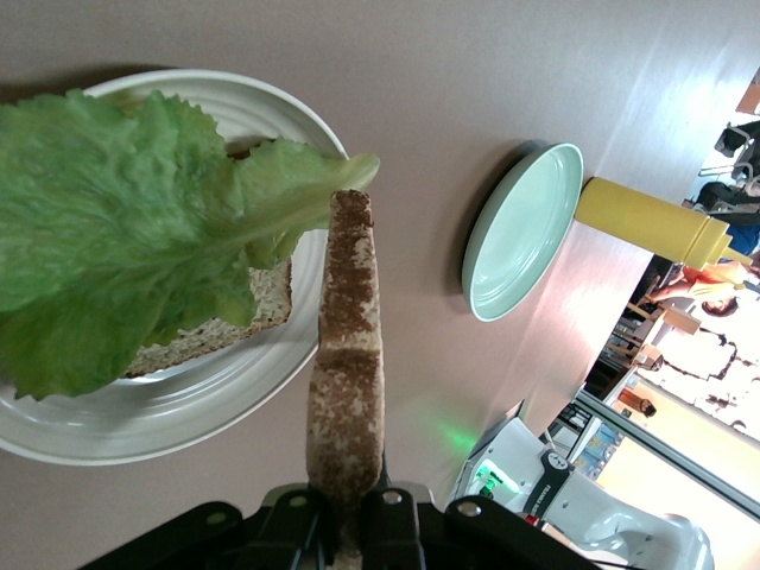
If I'm looking through this camera, how far away is the speckled bread slice located at (347, 388)? Roughly is fine. Say it as you would aloud.
=> One hundred twenty-two millimetres.
If I'm looking through this camera, how far away is the blue plate located at (520, 228)? Roughly is fine. Say it as you would aloud.
=> Five hundred eight millimetres.
If I'm looking through this camera, how far away is the lettuce leaf located at (135, 228)? Roughly is fine. Say it as you would aloud.
=> One hundred seventy-one millimetres.
How wide is the speckled bread slice located at (347, 388) where the fingers would close on it? Roughly is fine. Say it as you would aloud.
=> Eighteen millimetres.
What distance separates the speckled bread slice located at (347, 388) from the blue plate located at (520, 228)? Roughly is fine. Say it as you would aloud.
=> Four hundred twenty-eight millimetres.
